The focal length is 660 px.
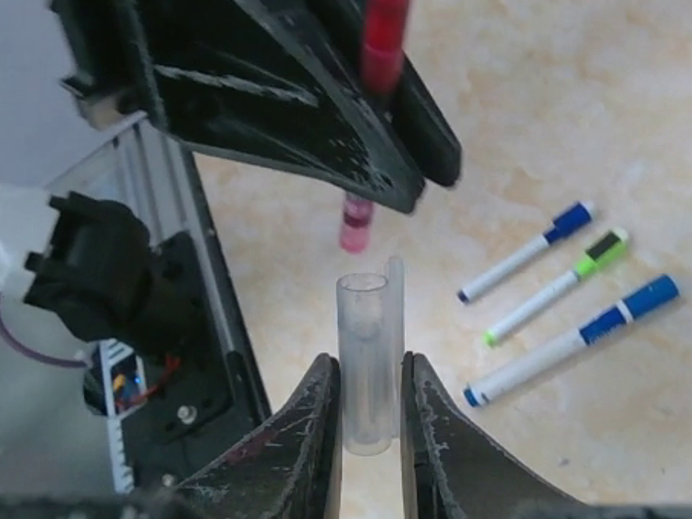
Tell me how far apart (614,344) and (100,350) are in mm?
442

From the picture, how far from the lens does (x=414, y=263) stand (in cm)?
49.5

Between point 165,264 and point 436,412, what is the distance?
53.6 centimetres

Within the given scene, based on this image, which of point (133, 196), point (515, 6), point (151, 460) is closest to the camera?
point (151, 460)

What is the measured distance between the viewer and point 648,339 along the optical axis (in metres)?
0.38

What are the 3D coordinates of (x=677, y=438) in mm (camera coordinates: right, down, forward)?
(183, 99, 348)

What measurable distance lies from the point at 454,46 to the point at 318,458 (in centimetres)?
55.6

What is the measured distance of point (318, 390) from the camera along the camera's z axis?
0.12m

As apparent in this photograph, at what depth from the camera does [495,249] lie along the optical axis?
1.527 ft

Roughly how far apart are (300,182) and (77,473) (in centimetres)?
30.8

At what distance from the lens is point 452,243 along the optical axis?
1.595ft

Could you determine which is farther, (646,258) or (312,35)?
(646,258)

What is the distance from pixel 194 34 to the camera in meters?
0.18

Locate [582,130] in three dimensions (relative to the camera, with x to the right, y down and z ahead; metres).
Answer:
(0.176, -0.096, 0.479)

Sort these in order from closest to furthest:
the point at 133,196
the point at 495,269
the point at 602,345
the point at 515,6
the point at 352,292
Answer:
the point at 352,292
the point at 602,345
the point at 495,269
the point at 515,6
the point at 133,196

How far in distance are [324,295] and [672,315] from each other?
254mm

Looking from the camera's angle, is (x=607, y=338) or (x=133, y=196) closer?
(x=607, y=338)

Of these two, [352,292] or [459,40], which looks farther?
[459,40]

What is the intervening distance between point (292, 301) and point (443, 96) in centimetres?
21.7

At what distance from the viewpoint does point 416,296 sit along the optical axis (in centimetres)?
47.8

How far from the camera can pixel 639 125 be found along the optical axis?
45.8cm

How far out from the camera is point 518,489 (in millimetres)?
75

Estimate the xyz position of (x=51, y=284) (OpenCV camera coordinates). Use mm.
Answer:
(-193, 17, 449)
